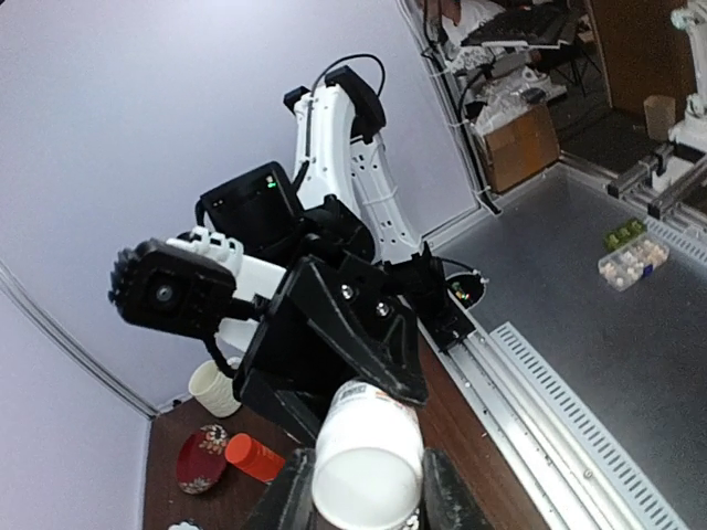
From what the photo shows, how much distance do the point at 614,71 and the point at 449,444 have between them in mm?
3010

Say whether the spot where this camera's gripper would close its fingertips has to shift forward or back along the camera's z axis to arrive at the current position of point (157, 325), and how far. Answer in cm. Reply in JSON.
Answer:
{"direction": "forward", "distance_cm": 5.0}

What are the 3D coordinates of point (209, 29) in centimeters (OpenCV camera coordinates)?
(-27.0, -43.1, 51.4)

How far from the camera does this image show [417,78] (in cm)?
66.4

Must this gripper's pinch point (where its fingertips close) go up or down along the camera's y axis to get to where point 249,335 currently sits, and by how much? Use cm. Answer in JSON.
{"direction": "up", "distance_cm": 2.1}

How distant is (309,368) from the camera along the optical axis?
187 millimetres

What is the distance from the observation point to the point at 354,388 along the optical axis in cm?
12.5

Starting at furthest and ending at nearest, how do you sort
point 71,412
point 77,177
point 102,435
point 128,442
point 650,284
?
point 128,442, point 102,435, point 71,412, point 77,177, point 650,284

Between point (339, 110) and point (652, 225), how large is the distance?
0.594 meters

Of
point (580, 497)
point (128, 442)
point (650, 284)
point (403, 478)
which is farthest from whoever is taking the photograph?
point (128, 442)

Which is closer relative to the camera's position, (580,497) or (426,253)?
(580,497)

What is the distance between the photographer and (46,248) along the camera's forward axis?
0.595 meters

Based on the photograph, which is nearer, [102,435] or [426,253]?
[426,253]

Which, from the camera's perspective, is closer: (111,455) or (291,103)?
(291,103)

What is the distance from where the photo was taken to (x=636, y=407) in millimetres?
370

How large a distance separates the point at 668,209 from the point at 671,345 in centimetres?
31.2

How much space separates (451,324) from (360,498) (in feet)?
1.838

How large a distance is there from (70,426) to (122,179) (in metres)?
0.534

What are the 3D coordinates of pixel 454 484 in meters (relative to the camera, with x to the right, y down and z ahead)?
(0.021, 0.047, 0.074)

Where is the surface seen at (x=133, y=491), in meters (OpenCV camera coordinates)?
(-0.518, 0.485, 0.629)

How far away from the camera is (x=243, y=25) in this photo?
1.738ft

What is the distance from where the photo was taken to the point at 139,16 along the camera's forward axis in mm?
459

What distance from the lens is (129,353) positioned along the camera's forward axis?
77.3cm

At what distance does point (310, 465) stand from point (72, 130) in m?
0.757

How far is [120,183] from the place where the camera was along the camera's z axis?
59.7 centimetres

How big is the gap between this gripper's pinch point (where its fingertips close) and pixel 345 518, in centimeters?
1.6

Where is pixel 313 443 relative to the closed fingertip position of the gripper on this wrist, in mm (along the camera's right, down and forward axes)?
(-21, 12, 40)
